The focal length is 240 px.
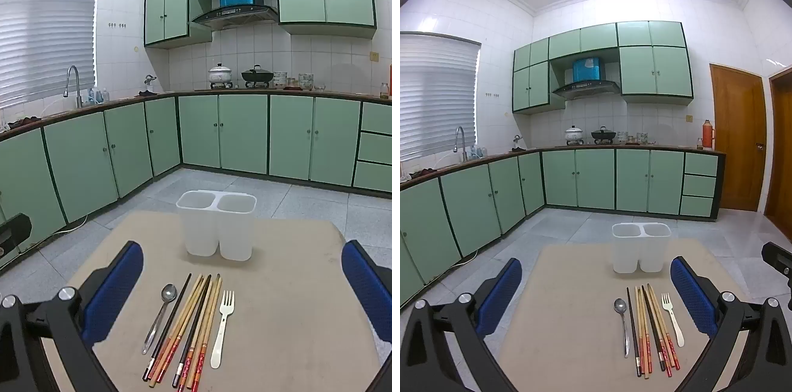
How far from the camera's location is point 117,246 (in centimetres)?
56.7

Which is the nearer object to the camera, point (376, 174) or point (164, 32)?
point (376, 174)

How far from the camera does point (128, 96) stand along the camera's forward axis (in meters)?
2.359

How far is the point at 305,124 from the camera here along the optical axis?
5.395 feet

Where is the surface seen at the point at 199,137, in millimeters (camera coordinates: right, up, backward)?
(30, 554, -2273)

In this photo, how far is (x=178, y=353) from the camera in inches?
12.09

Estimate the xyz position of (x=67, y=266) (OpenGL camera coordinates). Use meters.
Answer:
(-0.783, -0.421, -1.250)

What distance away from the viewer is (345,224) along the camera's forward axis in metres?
1.320

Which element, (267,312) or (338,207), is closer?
(267,312)

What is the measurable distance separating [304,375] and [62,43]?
245.4 centimetres

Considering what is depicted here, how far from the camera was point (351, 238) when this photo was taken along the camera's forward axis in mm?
1190

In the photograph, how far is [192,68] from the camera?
8.427 ft

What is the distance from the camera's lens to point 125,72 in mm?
2244

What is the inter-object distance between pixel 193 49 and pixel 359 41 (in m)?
1.827

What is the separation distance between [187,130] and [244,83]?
787 millimetres

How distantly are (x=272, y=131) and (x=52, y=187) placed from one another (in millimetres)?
1703

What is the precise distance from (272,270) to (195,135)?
199.5cm

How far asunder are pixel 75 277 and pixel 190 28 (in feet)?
7.652

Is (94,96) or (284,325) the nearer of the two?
(284,325)

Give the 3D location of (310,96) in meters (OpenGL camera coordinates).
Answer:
(0.828, 0.739, -1.526)

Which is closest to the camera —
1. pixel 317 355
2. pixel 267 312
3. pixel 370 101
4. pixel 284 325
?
pixel 317 355

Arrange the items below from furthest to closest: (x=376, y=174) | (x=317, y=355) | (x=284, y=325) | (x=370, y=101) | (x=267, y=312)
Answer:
1. (x=376, y=174)
2. (x=370, y=101)
3. (x=267, y=312)
4. (x=284, y=325)
5. (x=317, y=355)

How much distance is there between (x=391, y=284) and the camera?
65 millimetres
